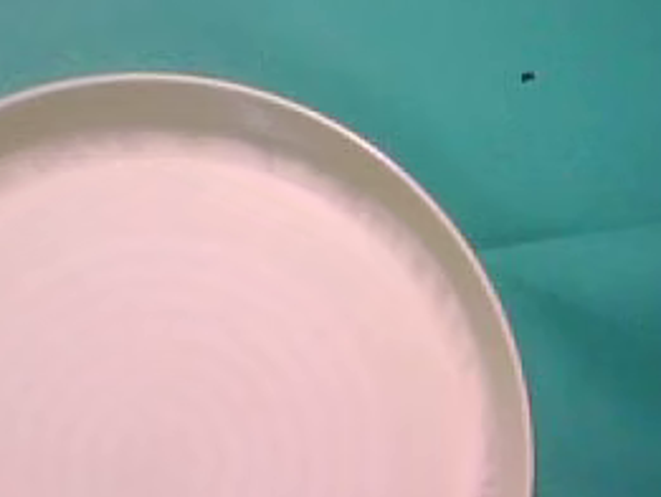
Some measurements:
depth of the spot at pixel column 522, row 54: 33.0cm.
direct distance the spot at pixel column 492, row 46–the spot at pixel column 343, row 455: 11.5cm.
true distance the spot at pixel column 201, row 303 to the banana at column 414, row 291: Banana not found.
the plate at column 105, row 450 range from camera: 32.4cm.
